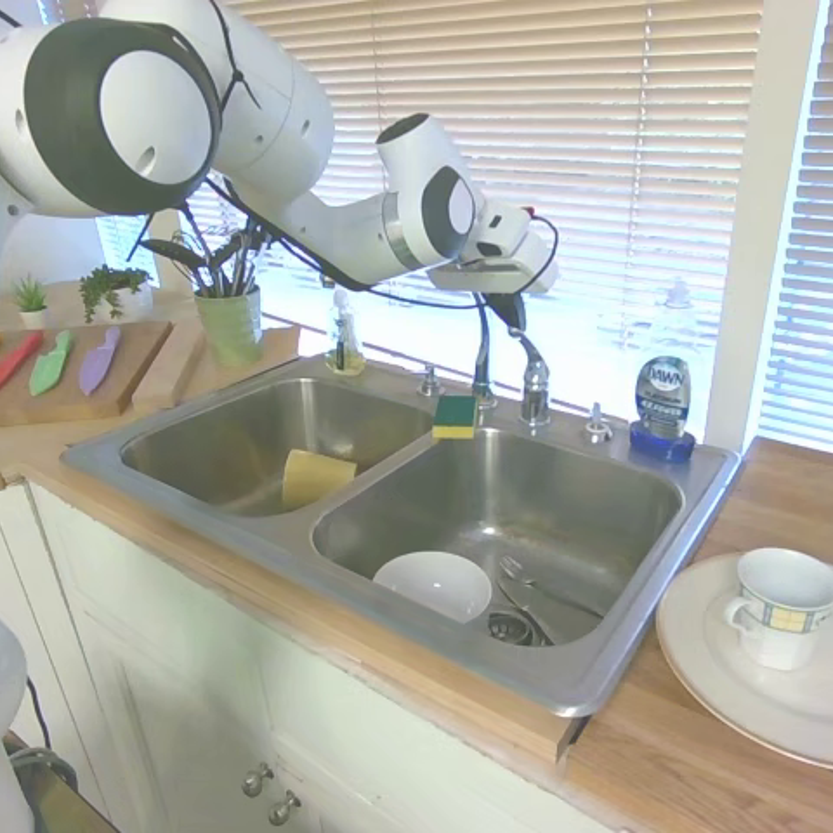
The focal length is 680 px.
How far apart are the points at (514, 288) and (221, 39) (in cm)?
49.3
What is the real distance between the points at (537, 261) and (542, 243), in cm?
2.4
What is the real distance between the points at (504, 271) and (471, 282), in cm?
7.0
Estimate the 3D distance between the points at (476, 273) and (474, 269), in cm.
0.5
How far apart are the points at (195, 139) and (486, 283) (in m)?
0.548
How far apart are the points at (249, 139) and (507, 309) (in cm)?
50.0
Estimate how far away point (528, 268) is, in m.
0.824
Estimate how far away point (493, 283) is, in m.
0.899
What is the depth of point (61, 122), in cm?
34.9
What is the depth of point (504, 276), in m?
0.874
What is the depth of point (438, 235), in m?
0.716
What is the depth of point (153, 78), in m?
0.366
